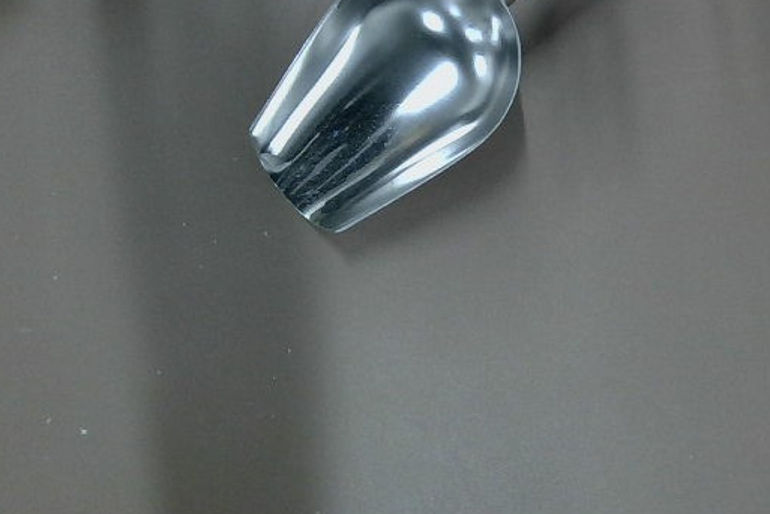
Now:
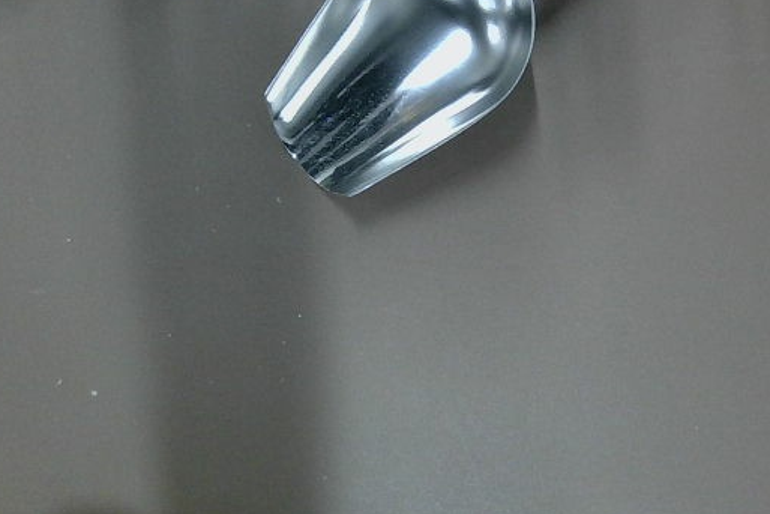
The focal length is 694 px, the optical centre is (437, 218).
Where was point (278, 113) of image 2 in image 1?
[265, 147]
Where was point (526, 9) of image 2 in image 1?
[511, 41]
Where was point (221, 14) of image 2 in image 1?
[205, 46]
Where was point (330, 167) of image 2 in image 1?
[319, 201]
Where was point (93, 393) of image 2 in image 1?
[83, 431]
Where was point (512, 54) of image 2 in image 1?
[500, 86]
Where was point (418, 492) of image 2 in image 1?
out of view
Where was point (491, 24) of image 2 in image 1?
[478, 56]
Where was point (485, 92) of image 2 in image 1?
[474, 124]
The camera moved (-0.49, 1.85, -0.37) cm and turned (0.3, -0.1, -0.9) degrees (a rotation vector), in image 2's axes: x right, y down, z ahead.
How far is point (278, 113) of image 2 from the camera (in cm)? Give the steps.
Match in image 1: (265, 147)
Lens distortion: small
Corrected for the turn = (265, 147) rotated by (-0.3, 0.1, 0.9) degrees = (267, 148)
Shift in y = 148 - 113 = 35 px
Pixels from centre = 148 - 218 = -70 px
Depth = (focal length * move down - pixels from centre * move ahead) / shift = (694 * 1.85 - (-70) * (-0.37)) / 35 = (1283.9 - 25.9) / 35 = 1258 / 35 = 35.9 cm
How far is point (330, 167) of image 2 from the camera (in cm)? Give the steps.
Match in image 1: (319, 201)
Lens distortion: small
Corrected for the turn = (319, 201) rotated by (-0.3, 0.1, 0.9) degrees = (321, 203)
Shift in y = 203 - 167 = 36 px
Pixels from centre = 203 - 218 = -15 px
Depth = (focal length * move down - pixels from centre * move ahead) / shift = (694 * 1.85 - (-15) * (-0.37)) / 36 = (1283.9 - 5.55) / 36 = 1278.35 / 36 = 35.5 cm
